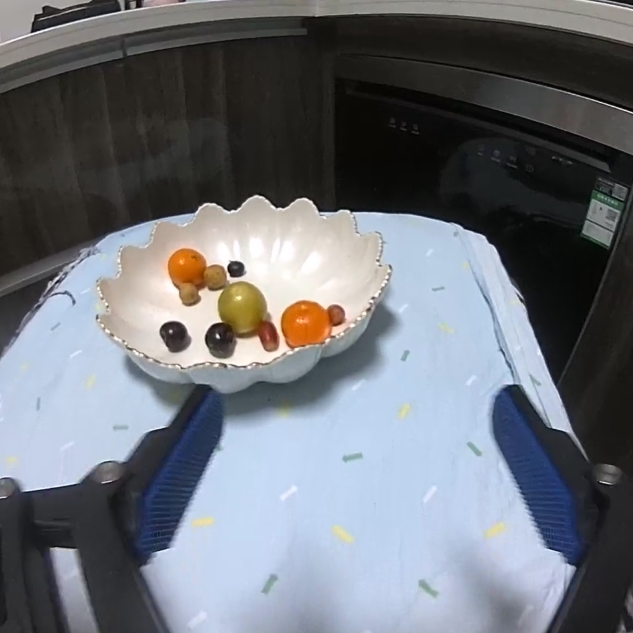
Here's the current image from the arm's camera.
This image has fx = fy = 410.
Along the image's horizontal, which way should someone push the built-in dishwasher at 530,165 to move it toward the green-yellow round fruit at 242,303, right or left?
Left.
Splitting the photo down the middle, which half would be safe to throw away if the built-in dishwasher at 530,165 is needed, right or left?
Left.
